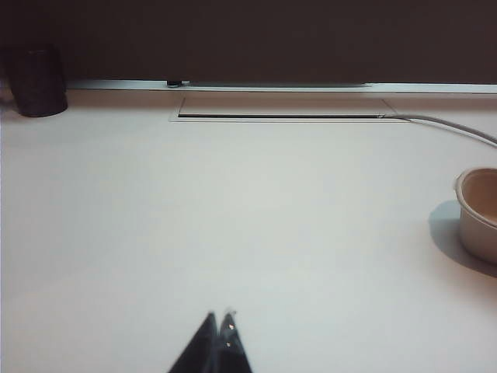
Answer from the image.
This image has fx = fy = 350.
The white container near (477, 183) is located thirty-five centimetres from the end effector's fingertips.
